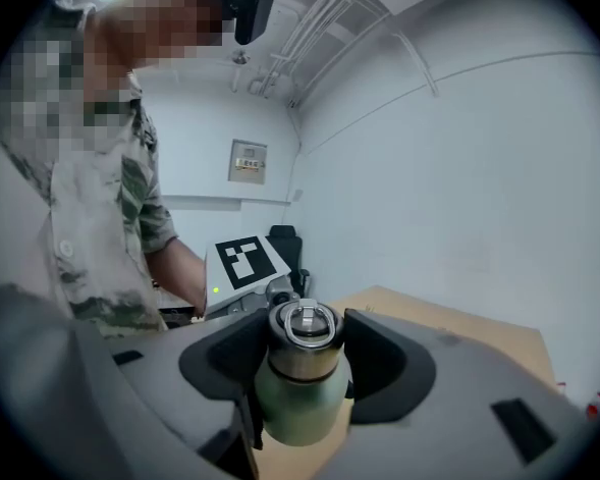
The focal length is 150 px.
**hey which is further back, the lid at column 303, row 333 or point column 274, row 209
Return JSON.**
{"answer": "point column 274, row 209"}

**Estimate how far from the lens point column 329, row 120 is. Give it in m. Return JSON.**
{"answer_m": 1.57}

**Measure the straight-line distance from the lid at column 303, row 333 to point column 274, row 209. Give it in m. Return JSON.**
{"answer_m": 2.21}

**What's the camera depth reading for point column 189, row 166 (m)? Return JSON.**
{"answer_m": 1.60}

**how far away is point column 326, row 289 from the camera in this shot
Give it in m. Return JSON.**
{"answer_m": 1.66}

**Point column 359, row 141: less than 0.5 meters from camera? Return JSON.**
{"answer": false}

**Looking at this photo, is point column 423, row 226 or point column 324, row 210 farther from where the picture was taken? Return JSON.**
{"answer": "point column 324, row 210"}

